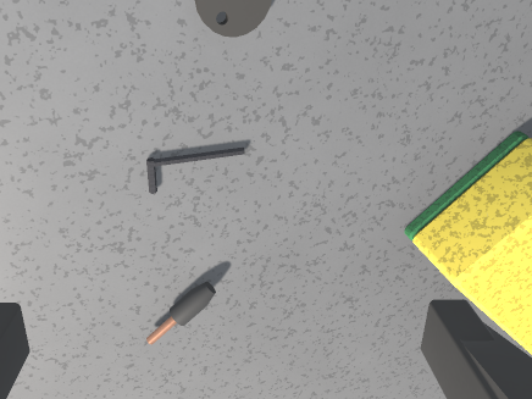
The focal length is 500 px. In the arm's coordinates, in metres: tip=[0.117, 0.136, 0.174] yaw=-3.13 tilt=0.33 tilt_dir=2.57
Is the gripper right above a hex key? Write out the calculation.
Hex key: pixel (184, 159)
Going straight down, the gripper lands at: (147, 121)
Offset right in the picture ≈ 0.012 m
Offset up in the picture ≈ -0.015 m
Picture right, in the arm's axes = (cos(yaw), sin(yaw)) = (cos(-3.13), sin(-3.13)) = (-1.000, -0.012)
Picture up, in the arm's axes = (-sin(yaw), cos(yaw)) = (0.012, -1.000)
Move = offset right × picture right + offset up × picture up = 0.012 × (-1.000, -0.012) + (-0.015) × (0.012, -1.000) = (-0.012, 0.015) m
New position = tip + move = (0.117, 0.136) + (-0.012, 0.015) = (0.105, 0.151) m
Length of the move = √((-0.012)² + 0.015²) = 0.019 m
Lined up (within 0.02 m)? 0.019 < 0.02, so yes
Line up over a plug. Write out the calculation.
Plug: pixel (184, 309)
Going straight down, the gripper lands at: (147, 121)
Offset right in the picture ≈ 0.007 m
Offset up in the picture ≈ -0.085 m
Picture right, in the arm's axes = (cos(yaw), sin(yaw)) = (cos(-3.13), sin(-3.13)) = (-1.000, -0.012)
Picture up, in the arm's axes = (-sin(yaw), cos(yaw)) = (0.012, -1.000)
Move = offset right × picture right + offset up × picture up = 0.007 × (-1.000, -0.012) + (-0.085) × (0.012, -1.000) = (-0.008, 0.085) m
New position = tip + move = (0.117, 0.136) + (-0.008, 0.085) = (0.109, 0.221) m
Length of the move = √((-0.008)² + 0.085²) = 0.085 m
Lined up to begin with (within 0.02 m)? 0.085 ≥ 0.02, so no
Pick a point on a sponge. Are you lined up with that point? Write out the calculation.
Sponge: pixel (522, 240)
Going straight down, the gripper lands at: (147, 121)
Offset right in the picture ≈ 0.139 m
Offset up in the picture ≈ -0.056 m
Picture right, in the arm's axes = (cos(yaw), sin(yaw)) = (cos(-3.13), sin(-3.13)) = (-1.000, -0.012)
Picture up, in the arm's axes = (-sin(yaw), cos(yaw)) = (0.012, -1.000)
Move = offset right × picture right + offset up × picture up = 0.139 × (-1.000, -0.012) + (-0.056) × (0.012, -1.000) = (-0.140, 0.054) m
New position = tip + move = (0.117, 0.136) + (-0.140, 0.054) = (-0.023, 0.190) m
Length of the move = √((-0.140)² + 0.054²) = 0.150 m
Lined up (within 0.02 m)? 0.150 ≥ 0.02, so no
